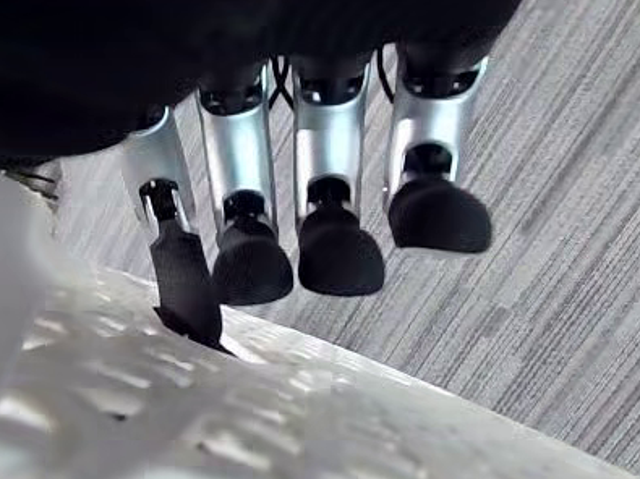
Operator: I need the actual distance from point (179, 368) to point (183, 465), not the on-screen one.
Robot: around 3.9 cm
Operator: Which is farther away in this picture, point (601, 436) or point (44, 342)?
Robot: point (601, 436)
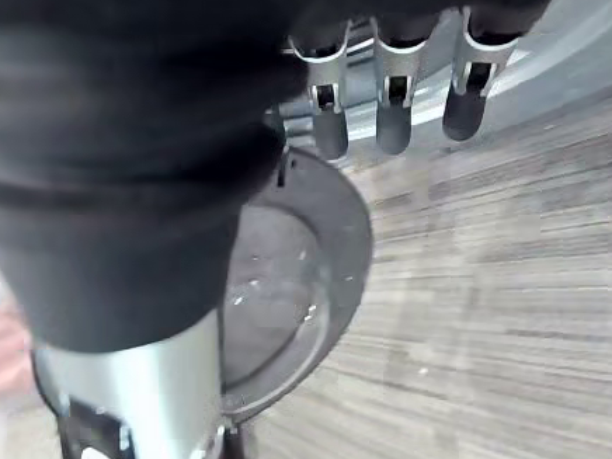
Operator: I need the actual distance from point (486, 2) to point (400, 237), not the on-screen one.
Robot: around 76.9 cm
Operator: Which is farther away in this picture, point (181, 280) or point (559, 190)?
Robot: point (559, 190)
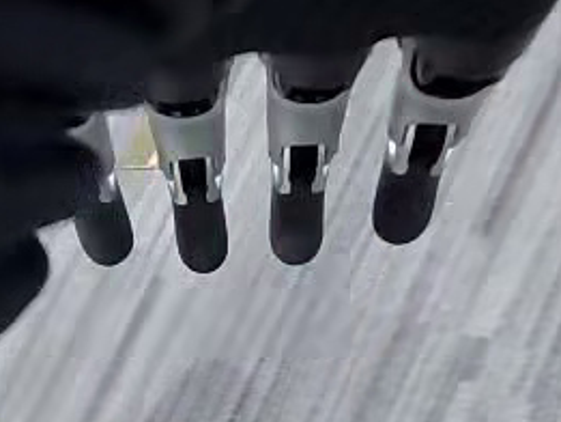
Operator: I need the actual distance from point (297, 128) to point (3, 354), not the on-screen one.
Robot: around 93.3 cm
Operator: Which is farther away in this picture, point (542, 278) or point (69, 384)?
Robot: point (69, 384)
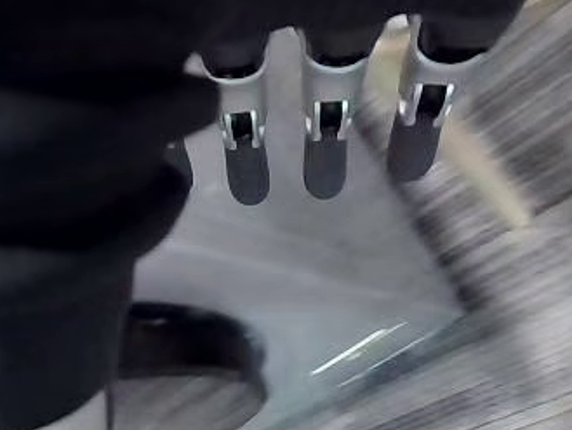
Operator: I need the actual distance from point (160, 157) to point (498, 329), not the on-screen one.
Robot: around 69.4 cm
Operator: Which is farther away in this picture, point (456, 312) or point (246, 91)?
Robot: point (456, 312)
